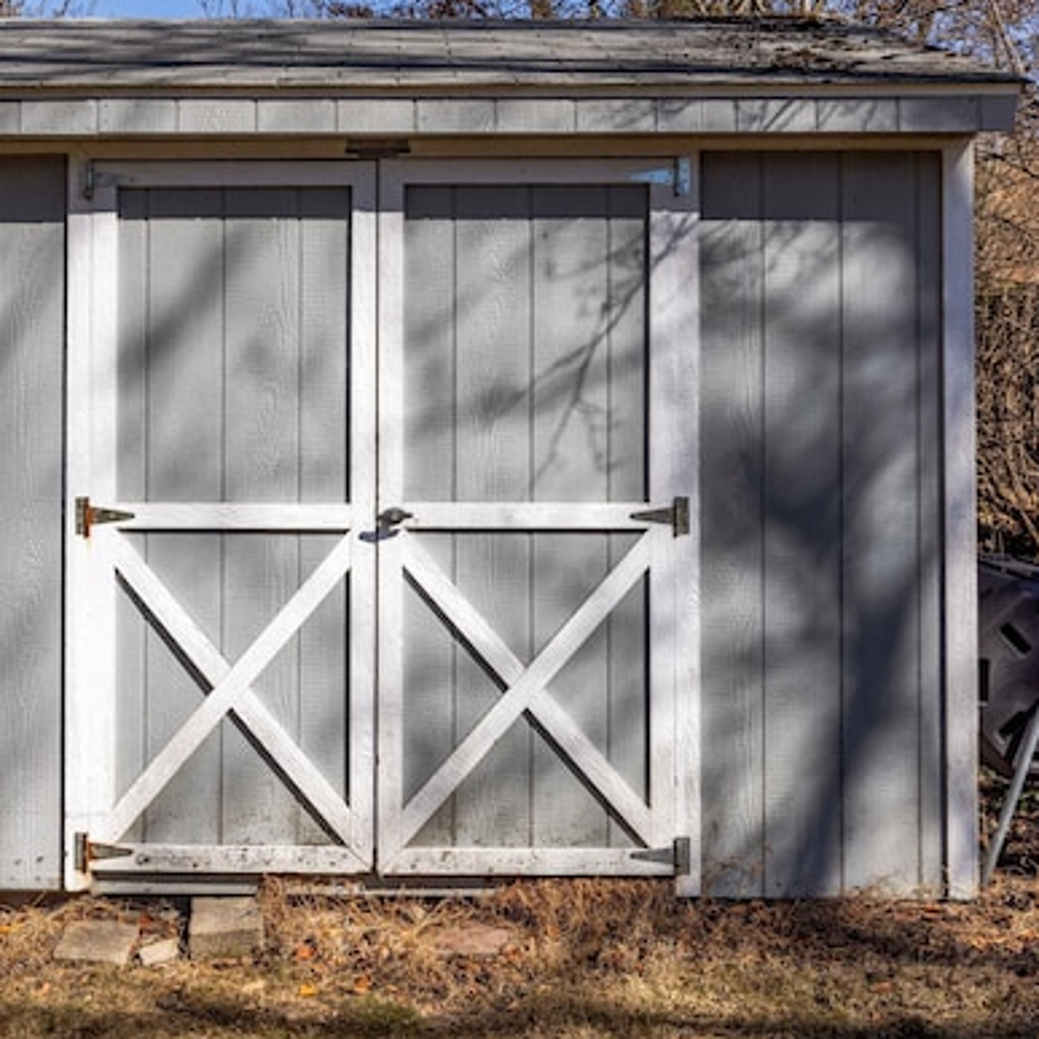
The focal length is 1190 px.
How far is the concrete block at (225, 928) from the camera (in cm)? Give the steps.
Edge pixels: (186, 928), (263, 928)
Real size ≈ 22.7 cm
Size in the image = 263 - 186 = 77 px
Depth = focal length × real size / size in the image = 1190 × 22.7 / 77 = 350.8 cm
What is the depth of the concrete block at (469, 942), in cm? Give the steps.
Edge pixels: (433, 940), (514, 940)
Real size ≈ 23.7 cm
Size in the image = 514 - 433 = 81 px
Depth = focal length × real size / size in the image = 1190 × 23.7 / 81 = 348.2 cm
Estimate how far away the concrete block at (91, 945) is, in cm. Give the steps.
Edge pixels: (59, 939), (137, 944)
Real size ≈ 23.2 cm
Size in the image = √((137 - 59)² + (944 - 939)²) = 78 px
Depth = focal length × real size / size in the image = 1190 × 23.2 / 78 = 353.9 cm
